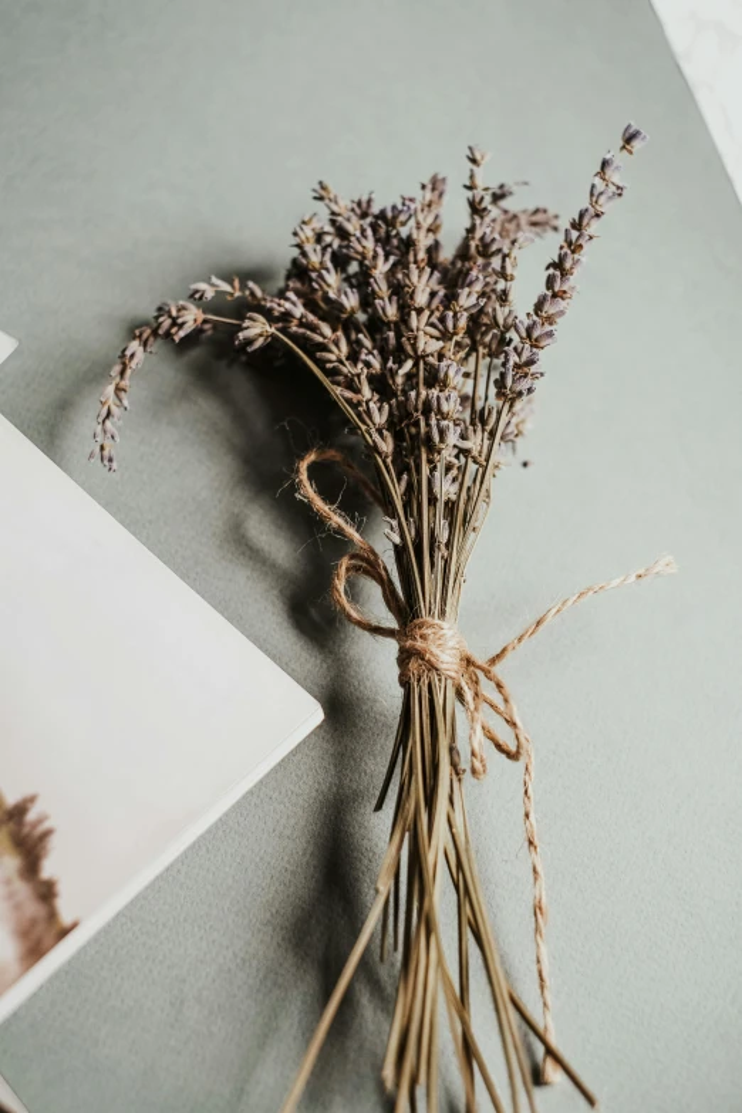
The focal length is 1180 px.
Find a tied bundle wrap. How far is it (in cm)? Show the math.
Position in the image: (459, 671)
Endpoints: (336, 449), (557, 1072)
Size in pixels = sqrt((557 - 336)^2 + (1072 - 449)^2) = 661 px
Real size: about 16.0 cm
Depth = focal length * real size / size in pixels = 1180 * 16.0 / 661 = 28.6 cm
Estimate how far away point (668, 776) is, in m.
0.312
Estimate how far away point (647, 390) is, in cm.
35.8
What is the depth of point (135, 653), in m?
0.276
